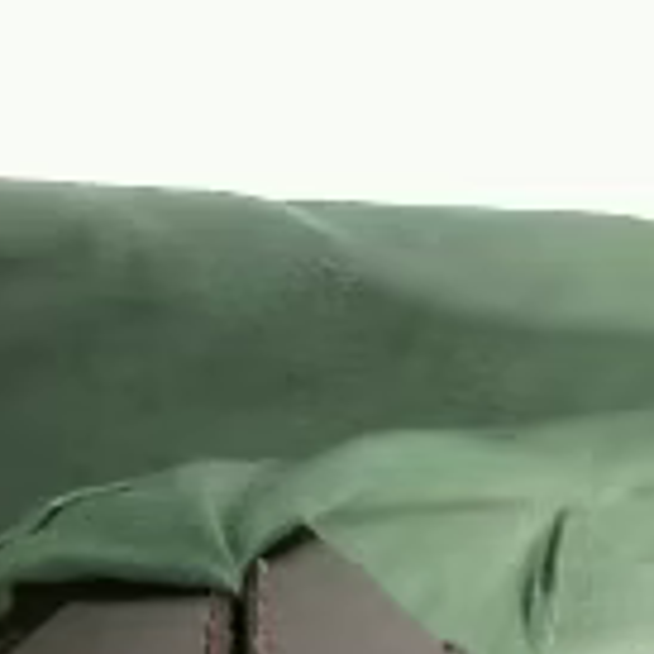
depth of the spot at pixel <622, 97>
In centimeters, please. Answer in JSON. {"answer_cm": 30.9}
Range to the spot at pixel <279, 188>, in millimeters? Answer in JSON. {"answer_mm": 247}
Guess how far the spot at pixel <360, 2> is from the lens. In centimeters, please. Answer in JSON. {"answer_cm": 24.1}
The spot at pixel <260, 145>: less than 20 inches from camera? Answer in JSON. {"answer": true}
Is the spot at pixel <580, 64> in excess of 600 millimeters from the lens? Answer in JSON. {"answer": false}
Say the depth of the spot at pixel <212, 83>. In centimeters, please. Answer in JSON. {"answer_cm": 22.6}
